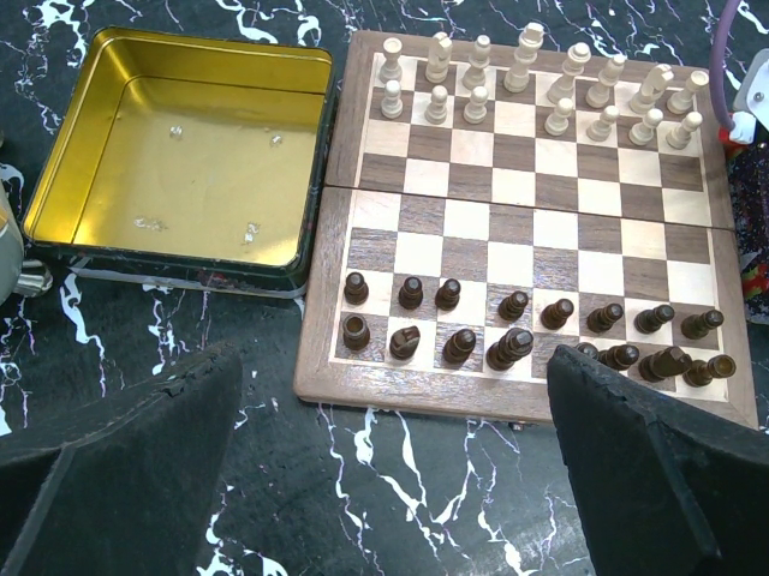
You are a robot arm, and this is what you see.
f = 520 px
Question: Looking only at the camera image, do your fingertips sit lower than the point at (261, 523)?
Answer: Nope.

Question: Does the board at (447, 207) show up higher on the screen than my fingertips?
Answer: Yep.

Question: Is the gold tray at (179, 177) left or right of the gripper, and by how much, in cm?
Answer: Left: 16.1 cm.

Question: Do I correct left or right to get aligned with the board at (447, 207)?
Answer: Right.

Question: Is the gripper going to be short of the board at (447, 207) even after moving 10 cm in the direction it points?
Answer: Yep.

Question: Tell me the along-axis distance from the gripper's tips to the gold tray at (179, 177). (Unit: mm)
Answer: Roughly 227 mm.

